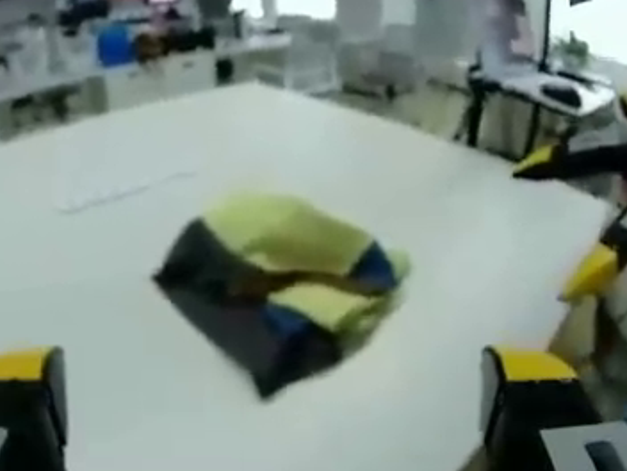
the spot at (104, 38) camera depth: 197.4 centimetres
point-to-point distance the spot at (104, 38)–the spot at (389, 36): 256.8 centimetres
the spot at (389, 36) observed depth: 324.8 centimetres
the spot at (173, 375) camera depth: 29.1 centimetres
shallower of the spot at (467, 266) and the spot at (125, 140): the spot at (467, 266)
greater camera distance (the spot at (24, 9), the spot at (312, 275)): the spot at (24, 9)
